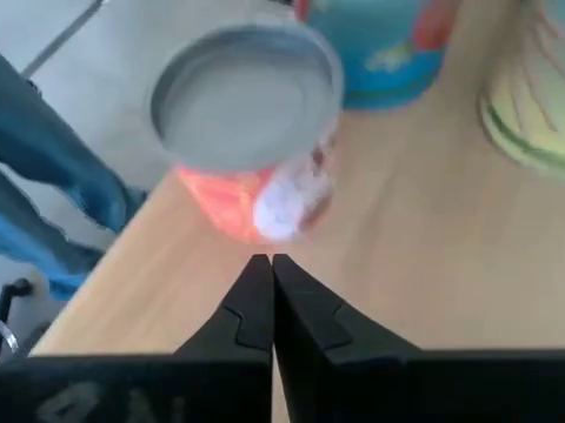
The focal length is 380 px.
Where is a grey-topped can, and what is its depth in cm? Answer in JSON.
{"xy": [250, 118], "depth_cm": 11.8}
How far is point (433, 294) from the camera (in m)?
0.132
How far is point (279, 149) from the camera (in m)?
0.109
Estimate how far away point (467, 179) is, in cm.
14.8
